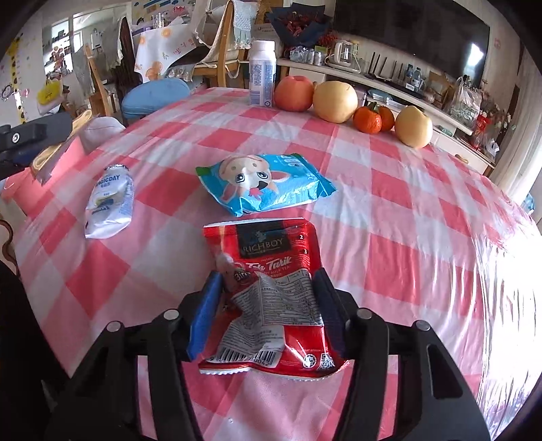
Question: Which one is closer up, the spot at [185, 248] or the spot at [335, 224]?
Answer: The spot at [185, 248]

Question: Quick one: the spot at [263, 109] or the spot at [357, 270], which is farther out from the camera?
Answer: The spot at [263, 109]

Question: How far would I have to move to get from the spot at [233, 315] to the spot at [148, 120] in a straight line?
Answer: 0.396m

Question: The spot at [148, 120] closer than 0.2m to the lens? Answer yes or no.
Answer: No

